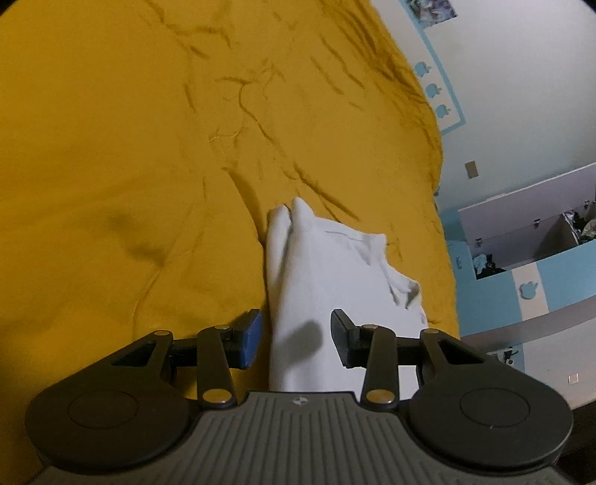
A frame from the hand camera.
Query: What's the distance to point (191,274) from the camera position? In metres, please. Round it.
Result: approximately 0.15 m
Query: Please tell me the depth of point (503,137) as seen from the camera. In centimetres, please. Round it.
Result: approximately 154 cm
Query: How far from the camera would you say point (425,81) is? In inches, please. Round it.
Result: approximately 57 in
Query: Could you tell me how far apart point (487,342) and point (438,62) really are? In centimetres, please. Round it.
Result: approximately 190 cm
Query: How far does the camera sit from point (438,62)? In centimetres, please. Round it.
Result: approximately 135 cm
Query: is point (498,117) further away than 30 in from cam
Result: yes
